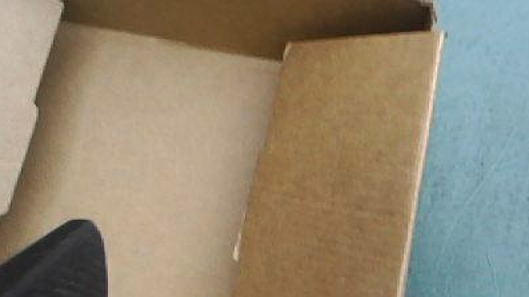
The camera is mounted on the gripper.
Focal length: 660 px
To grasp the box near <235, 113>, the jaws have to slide left.
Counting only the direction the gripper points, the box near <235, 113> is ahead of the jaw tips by 261 millimetres.
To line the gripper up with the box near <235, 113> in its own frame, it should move 55 millimetres to the left and 75 millimetres down.
